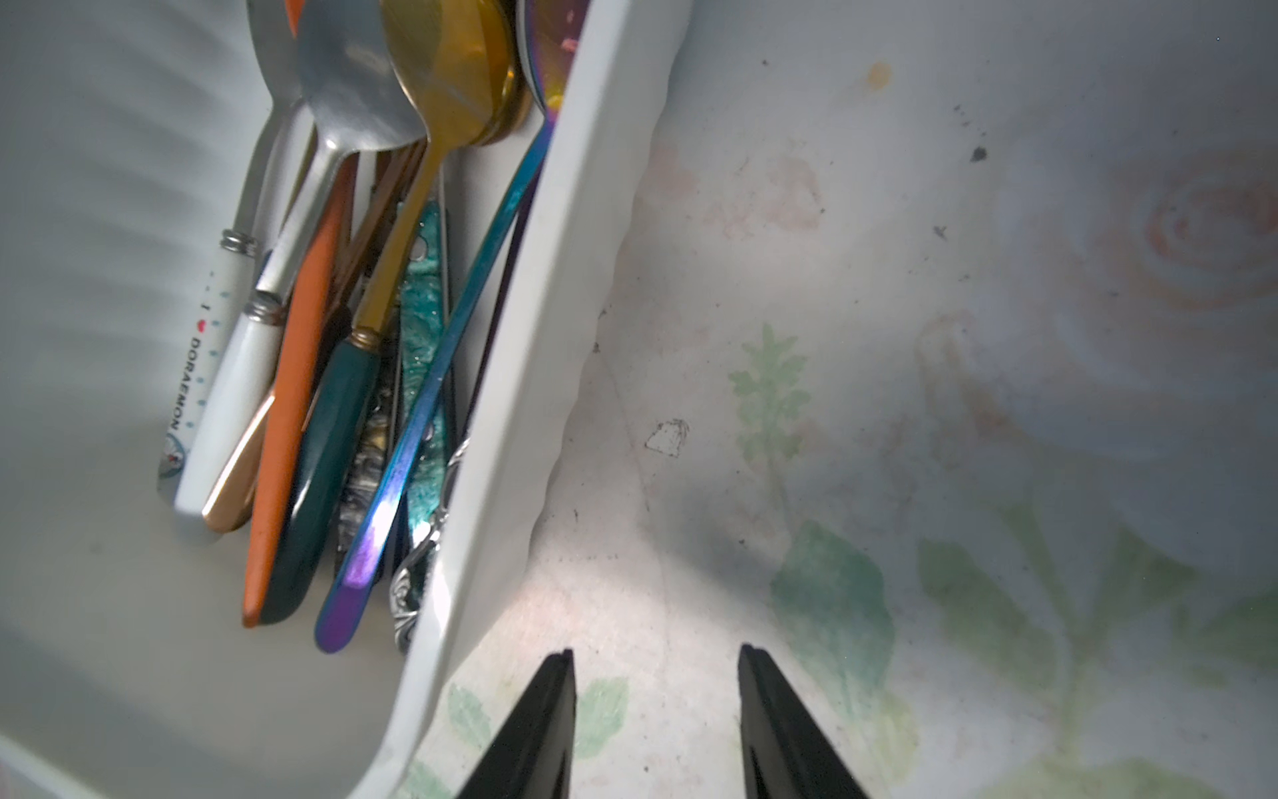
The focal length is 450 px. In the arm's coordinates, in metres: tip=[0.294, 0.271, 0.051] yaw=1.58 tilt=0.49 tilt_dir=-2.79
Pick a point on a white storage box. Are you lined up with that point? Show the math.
White storage box: pixel (153, 700)
Going straight down, the gripper lands at: (666, 592)
Gap right in the image ≈ -0.113 m
Gap up in the image ≈ -0.014 m
Image right, in the arm's axes = (cos(yaw), sin(yaw)) = (cos(1.58), sin(1.58)) = (-0.009, 1.000)
Image up, in the arm's axes = (-sin(yaw), cos(yaw)) = (-1.000, -0.009)
Move = gap right × image right + gap up × image up = -0.113 × (-0.009, 1.000) + (-0.014) × (-1.000, -0.009) = (0.015, -0.113) m
Goal = tip + move = (0.294, 0.271) + (0.015, -0.113) = (0.309, 0.158) m
Distance to move = √(0.015² + (-0.113)²) = 0.114 m
Lined up (within 0.02 m)? 0.114 ≥ 0.02, so no
